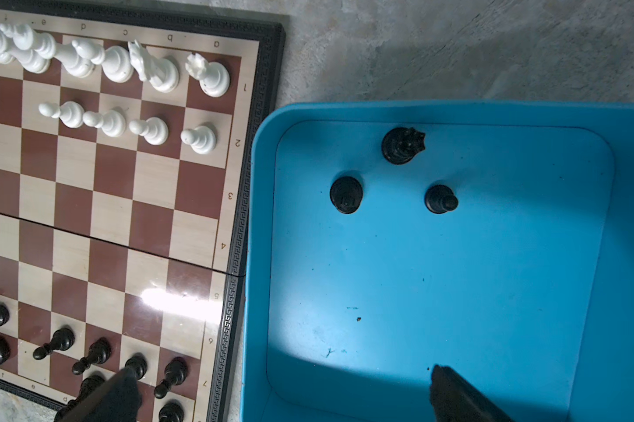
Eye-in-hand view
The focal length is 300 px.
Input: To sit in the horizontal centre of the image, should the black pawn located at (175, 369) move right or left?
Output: Right
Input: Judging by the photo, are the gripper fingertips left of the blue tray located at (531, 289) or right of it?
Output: Left
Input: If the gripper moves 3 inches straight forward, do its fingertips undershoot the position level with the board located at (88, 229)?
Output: Yes
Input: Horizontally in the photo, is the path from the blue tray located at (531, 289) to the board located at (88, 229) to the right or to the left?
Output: Left
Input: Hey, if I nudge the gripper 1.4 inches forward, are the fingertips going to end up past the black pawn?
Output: No
